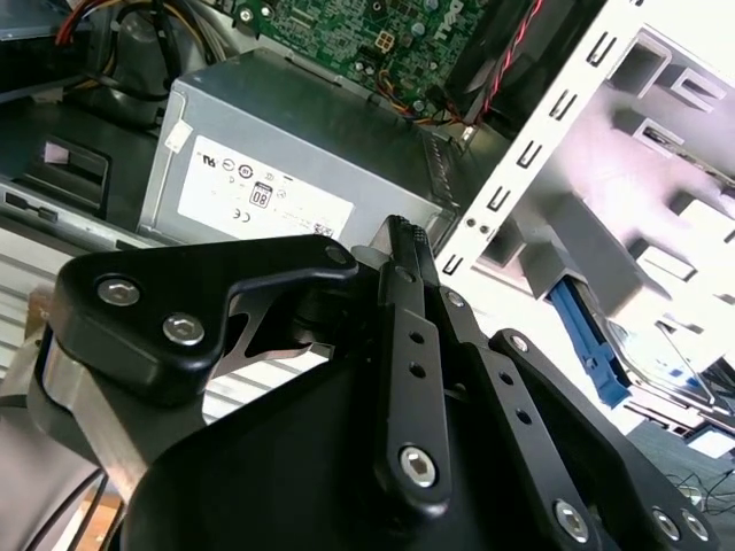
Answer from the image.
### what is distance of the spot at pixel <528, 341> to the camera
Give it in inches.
approx. 4.7 in

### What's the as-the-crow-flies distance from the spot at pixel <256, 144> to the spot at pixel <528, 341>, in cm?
approx. 14.6 cm

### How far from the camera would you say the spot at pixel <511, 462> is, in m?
approx. 0.072 m

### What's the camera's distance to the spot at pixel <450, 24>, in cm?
approx. 29.6 cm

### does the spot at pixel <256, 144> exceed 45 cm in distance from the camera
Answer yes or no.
no

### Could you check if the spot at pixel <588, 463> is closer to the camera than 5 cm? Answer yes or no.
no

